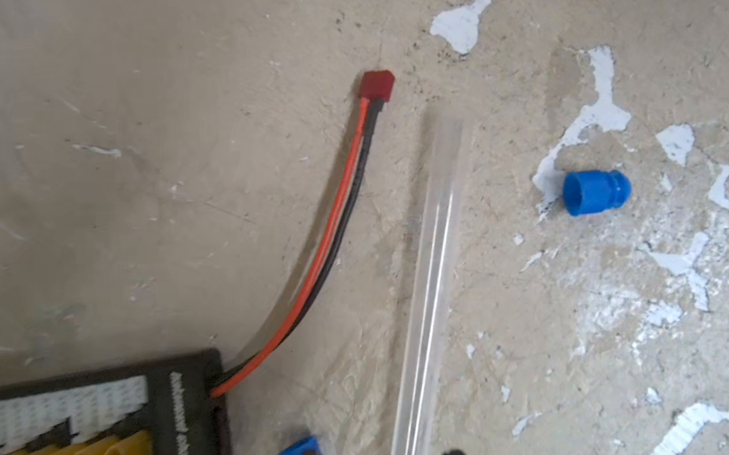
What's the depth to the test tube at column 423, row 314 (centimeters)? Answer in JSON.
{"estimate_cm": 17.5}

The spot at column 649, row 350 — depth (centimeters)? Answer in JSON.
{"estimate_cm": 16.0}

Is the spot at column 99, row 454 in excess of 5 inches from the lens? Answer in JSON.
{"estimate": true}

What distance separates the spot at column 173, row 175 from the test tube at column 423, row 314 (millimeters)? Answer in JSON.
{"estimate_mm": 125}

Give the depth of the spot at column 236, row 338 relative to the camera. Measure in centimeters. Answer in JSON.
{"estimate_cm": 18.7}

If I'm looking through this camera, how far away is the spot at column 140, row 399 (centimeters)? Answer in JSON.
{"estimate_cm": 17.6}

